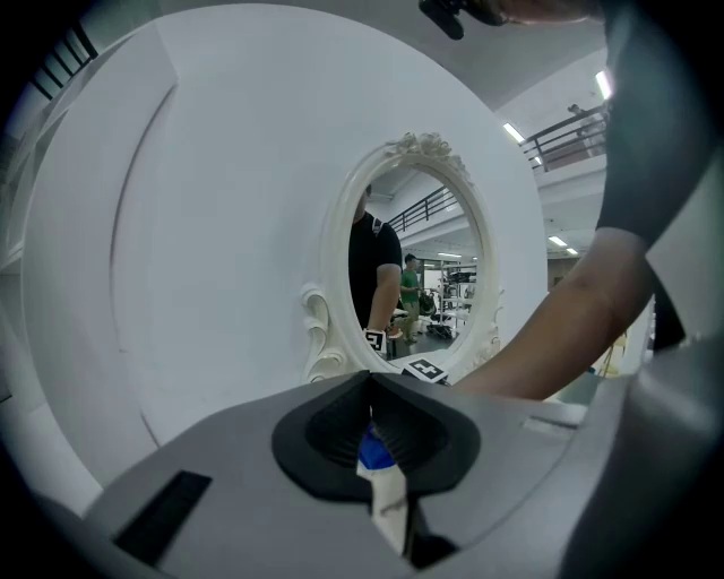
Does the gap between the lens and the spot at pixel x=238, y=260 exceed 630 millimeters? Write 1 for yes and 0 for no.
0
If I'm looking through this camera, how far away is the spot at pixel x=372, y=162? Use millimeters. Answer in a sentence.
The camera sees the spot at pixel x=372, y=162 at a depth of 327 millimeters.
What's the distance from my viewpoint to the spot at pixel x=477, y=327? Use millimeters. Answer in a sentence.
From the viewpoint of this photo, the spot at pixel x=477, y=327 is 485 millimeters away.
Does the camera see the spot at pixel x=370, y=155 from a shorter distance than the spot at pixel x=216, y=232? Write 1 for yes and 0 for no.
0
